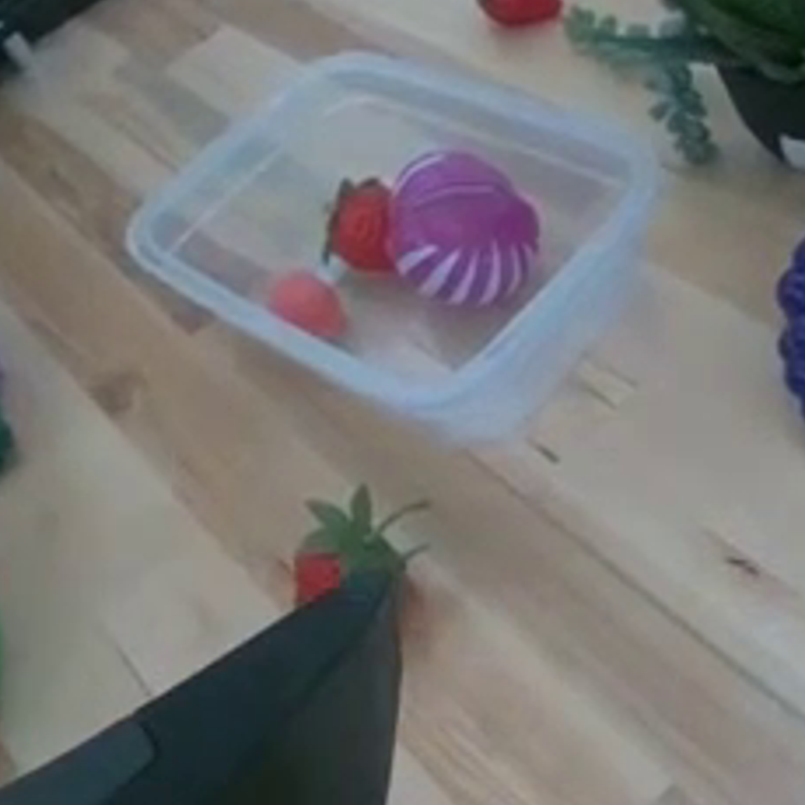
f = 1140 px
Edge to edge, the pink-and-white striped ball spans 5cm.
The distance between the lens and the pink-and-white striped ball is 38cm.
